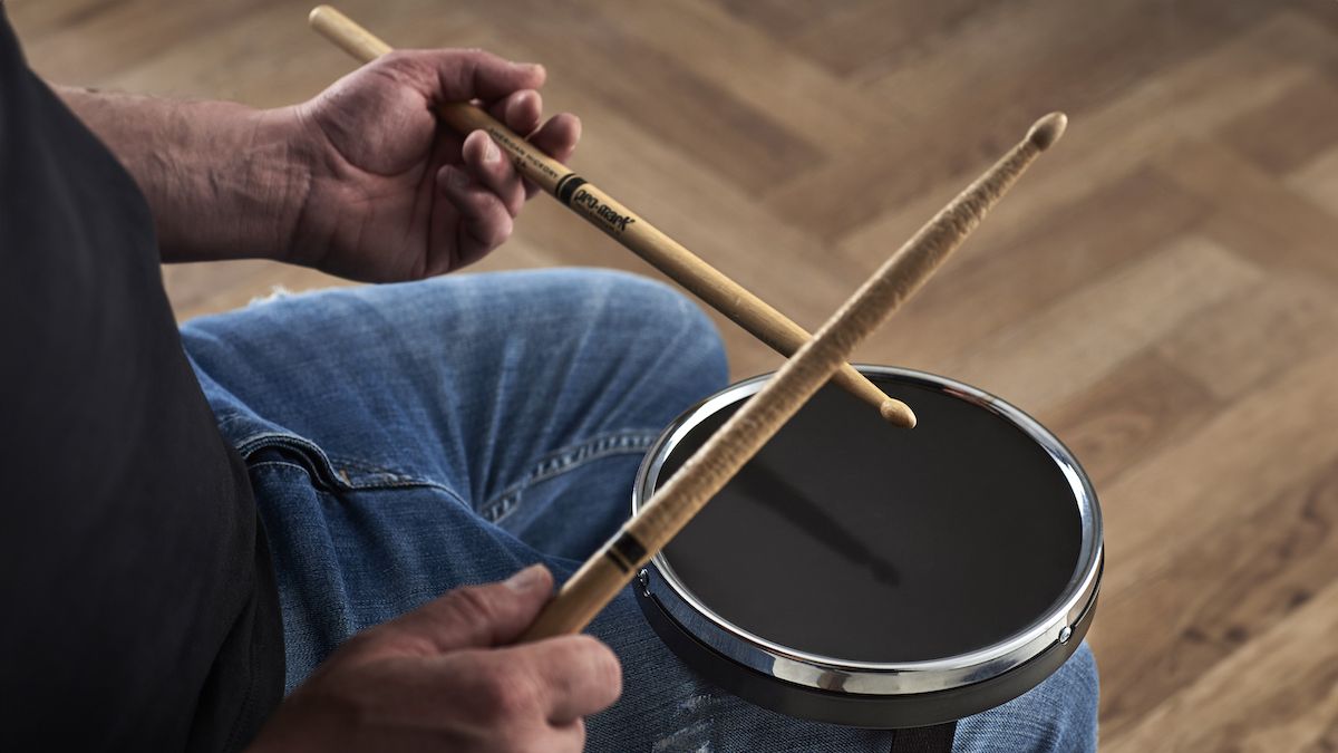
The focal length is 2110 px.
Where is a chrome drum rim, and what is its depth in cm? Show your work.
Position in the image: (876, 671)
Opposite edges: (643, 570), (1097, 578)
Span in pixels = √((1097 − 643)² + (578 − 570)²) = 454 px
True span ≈ 19.0 cm
Depth = focal length × true span / span in pixels = 2110 × 19.0 / 454 = 88.3 cm
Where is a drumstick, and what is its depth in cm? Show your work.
Position in the image: (782, 394)
Opposite edges: (533, 639), (1063, 117)
Span in pixels = √((1063 − 533)² + (639 − 117)²) = 744 px
True span ≈ 27.8 cm
Depth = focal length × true span / span in pixels = 2110 × 27.8 / 744 = 78.8 cm
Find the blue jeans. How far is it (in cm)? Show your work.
Position in the image: (503, 478)
Opposite edges: (188, 324), (1092, 745)
Span in pixels = √((1092 − 188)² + (745 − 324)²) = 997 px
True span ≈ 51.6 cm
Depth = focal length × true span / span in pixels = 2110 × 51.6 / 997 = 109.2 cm
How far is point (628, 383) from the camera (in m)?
1.149
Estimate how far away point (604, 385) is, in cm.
114.9
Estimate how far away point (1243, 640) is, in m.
1.450
